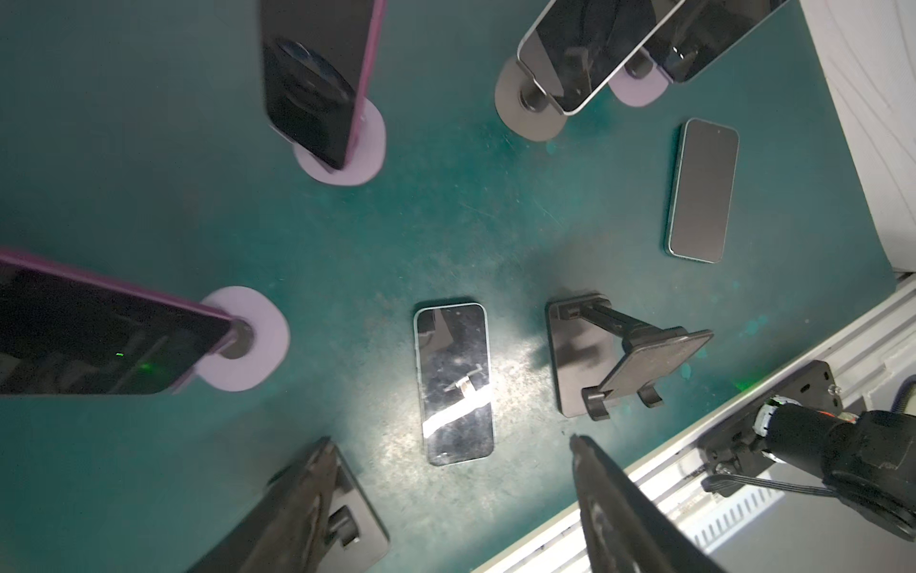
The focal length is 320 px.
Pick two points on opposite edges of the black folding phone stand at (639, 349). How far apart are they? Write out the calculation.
Physical size ~ 13.9 cm
Opposite edges: (553, 364), (711, 337)
Size in the image = sqrt((711 - 553)**2 + (364 - 337)**2) = 160 px
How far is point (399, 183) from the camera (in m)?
0.313
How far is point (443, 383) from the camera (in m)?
0.313
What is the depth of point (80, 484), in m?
0.268
